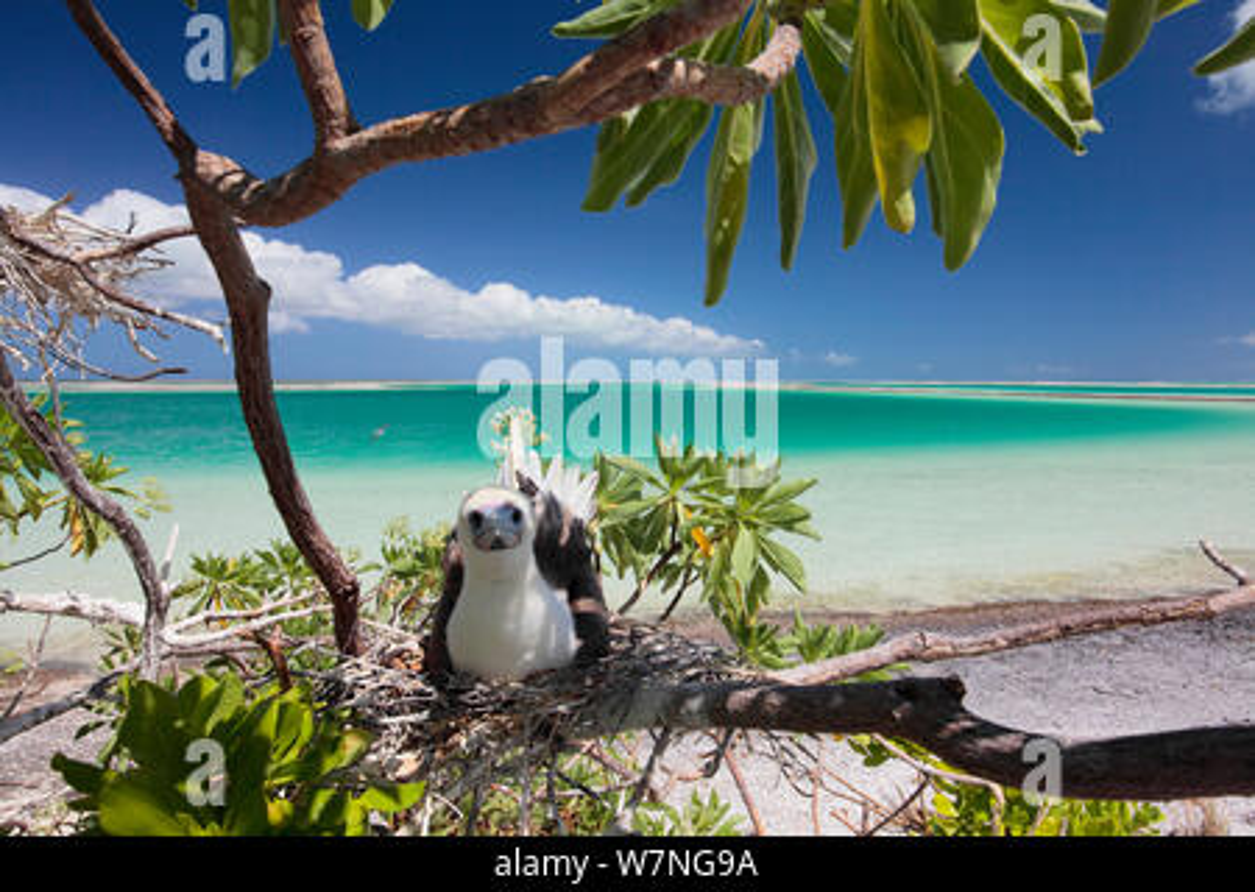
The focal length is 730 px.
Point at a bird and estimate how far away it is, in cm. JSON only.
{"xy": [520, 572], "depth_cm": 79.4}
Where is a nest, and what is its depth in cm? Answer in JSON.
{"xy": [508, 712], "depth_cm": 74.0}
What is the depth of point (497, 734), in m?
0.73
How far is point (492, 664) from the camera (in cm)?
77.3
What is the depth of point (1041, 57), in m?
0.80
